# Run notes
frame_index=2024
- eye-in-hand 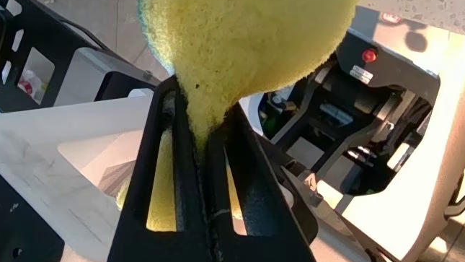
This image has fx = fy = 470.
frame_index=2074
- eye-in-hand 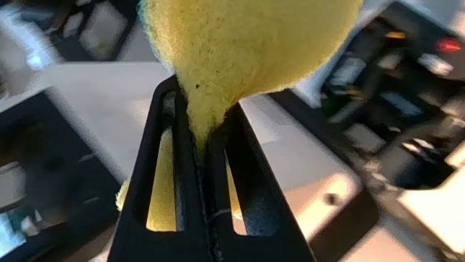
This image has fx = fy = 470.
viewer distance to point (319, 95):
46.1 inches.
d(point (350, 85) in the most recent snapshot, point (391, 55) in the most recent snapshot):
4.3 inches.
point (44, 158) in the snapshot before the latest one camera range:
11.2 inches.
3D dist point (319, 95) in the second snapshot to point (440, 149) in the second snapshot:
11.1 inches.
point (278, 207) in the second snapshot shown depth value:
3.8 inches.
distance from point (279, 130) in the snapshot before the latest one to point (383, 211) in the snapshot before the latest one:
11.3 inches.
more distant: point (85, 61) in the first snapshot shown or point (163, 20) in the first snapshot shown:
Point (85, 61) in the first snapshot shown.
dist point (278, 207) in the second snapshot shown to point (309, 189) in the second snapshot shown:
12.2 inches.
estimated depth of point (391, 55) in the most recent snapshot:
41.3 inches.
